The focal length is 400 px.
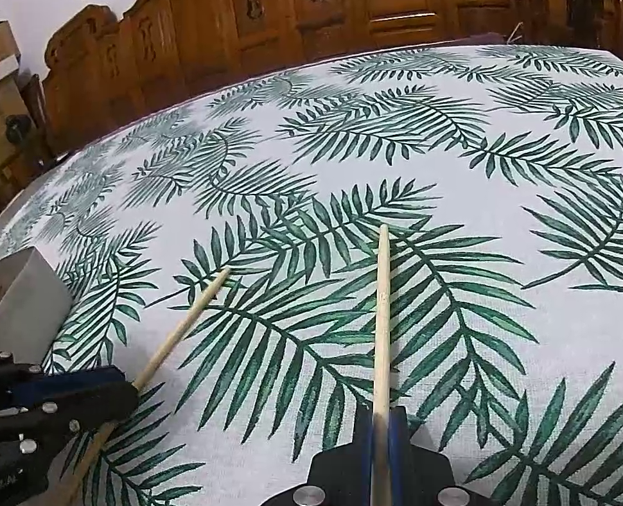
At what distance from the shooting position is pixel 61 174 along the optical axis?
73.4 cm

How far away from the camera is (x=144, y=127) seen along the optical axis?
0.680 meters

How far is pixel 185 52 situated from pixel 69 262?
1.263m

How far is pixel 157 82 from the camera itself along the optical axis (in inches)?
55.34

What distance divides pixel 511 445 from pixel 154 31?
1.691 meters

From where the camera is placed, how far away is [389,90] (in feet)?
1.291

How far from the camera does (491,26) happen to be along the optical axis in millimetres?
937

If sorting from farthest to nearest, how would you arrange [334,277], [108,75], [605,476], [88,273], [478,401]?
[108,75] → [88,273] → [334,277] → [478,401] → [605,476]

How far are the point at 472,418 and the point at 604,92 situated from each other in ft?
1.206

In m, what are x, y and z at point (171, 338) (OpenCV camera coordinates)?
(-0.076, 0.043, 0.200)

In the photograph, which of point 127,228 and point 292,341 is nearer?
point 292,341

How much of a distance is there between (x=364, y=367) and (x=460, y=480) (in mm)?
58

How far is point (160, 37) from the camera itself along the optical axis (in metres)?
1.312

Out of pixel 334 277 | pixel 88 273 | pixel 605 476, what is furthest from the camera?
pixel 88 273

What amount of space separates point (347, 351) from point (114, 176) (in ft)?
1.560

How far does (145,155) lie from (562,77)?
1.723 ft

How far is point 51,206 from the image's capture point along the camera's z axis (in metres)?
0.543

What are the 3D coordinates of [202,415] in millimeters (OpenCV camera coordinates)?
(-49, 67, 155)

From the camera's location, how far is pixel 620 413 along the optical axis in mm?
96

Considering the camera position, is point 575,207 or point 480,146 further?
point 480,146

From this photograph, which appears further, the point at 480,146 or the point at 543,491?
the point at 480,146

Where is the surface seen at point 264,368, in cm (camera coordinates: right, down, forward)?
(-2.1, 4.9, 16.4)

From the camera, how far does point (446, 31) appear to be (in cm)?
99.5
